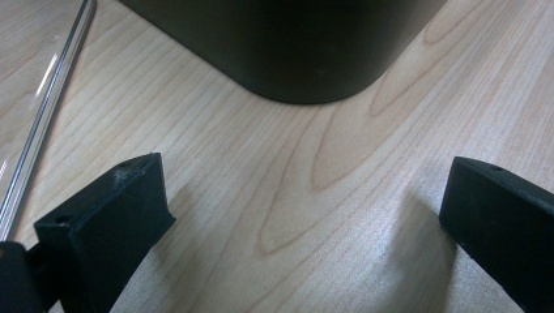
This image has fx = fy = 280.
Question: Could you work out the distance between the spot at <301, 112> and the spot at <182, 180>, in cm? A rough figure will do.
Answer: about 5cm

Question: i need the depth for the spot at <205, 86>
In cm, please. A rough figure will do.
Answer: about 12cm

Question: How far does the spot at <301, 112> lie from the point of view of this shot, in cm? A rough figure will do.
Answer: about 11cm

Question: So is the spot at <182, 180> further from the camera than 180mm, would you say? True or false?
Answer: false

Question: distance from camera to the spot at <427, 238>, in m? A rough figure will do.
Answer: about 0.09m

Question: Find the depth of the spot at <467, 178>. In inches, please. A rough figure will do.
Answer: about 3in

